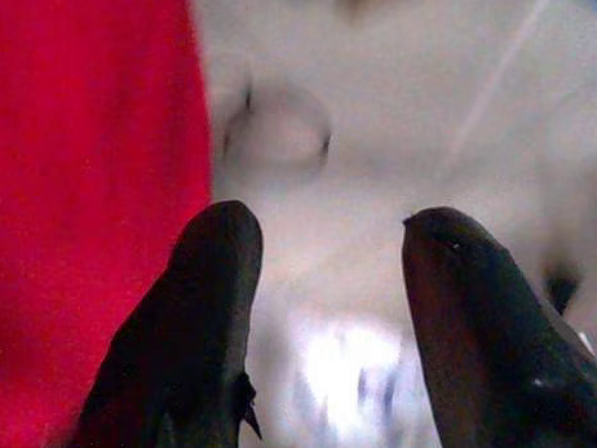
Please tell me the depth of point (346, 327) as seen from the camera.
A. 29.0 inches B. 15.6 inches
A
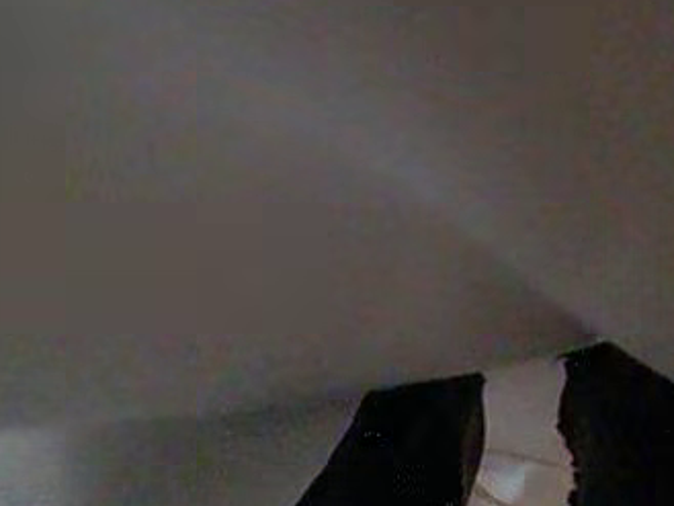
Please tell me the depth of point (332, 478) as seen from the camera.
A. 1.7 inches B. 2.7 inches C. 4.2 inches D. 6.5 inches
B
